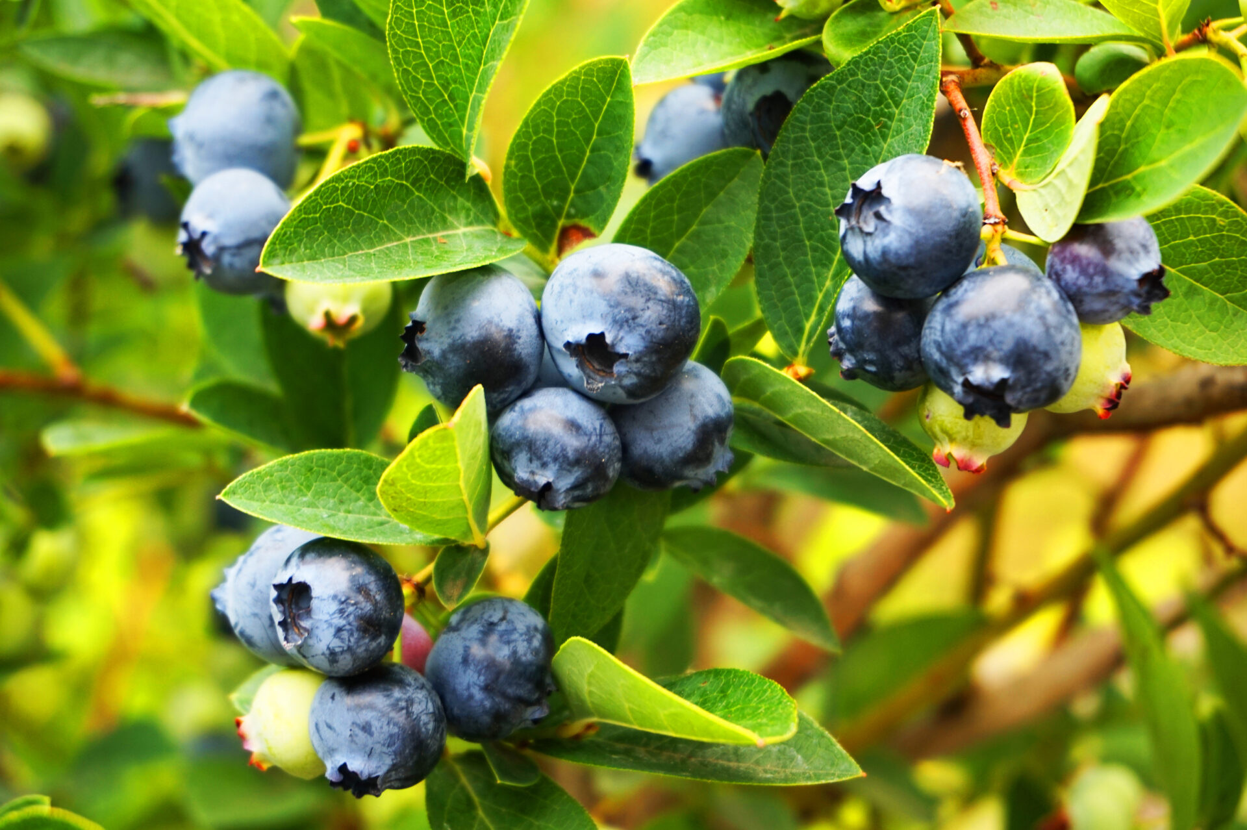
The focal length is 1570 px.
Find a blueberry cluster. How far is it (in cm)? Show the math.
Position in the image: (354, 667)
Edges: (217, 607), (544, 714)
Span in pixels = √((544 − 217)² + (714 − 607)²) = 344 px
True span ≈ 3.7 cm
Depth = focal length × true span ÷ span in pixels = 1570 × 3.7 ÷ 344 = 16.9 cm
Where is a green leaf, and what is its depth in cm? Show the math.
Position in the image: (826, 175)
Edges: (768, 326), (931, 10)
Span in pixels = √((931 − 768)² + (326 − 10)²) = 356 px
True span ≈ 3.8 cm
Depth = focal length × true span ÷ span in pixels = 1570 × 3.8 ÷ 356 = 16.8 cm
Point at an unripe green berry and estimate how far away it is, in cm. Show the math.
Position in the image: (282, 724)
Edges: (280, 767), (284, 669)
Span in pixels = √((284 − 280)² + (767 − 669)²) = 98 px
True span ≈ 1.1 cm
Depth = focal length × true span ÷ span in pixels = 1570 × 1.1 ÷ 98 = 17.6 cm
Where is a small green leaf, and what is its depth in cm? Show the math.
Position in the image: (711, 758)
Edges: (531, 748), (860, 770)
Span in pixels = √((860 − 531)² + (770 − 748)²) = 330 px
True span ≈ 3.6 cm
Depth = focal length × true span ÷ span in pixels = 1570 × 3.6 ÷ 330 = 17.1 cm
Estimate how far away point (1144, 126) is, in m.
0.15
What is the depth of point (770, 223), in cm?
17.5
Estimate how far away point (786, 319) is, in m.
0.18
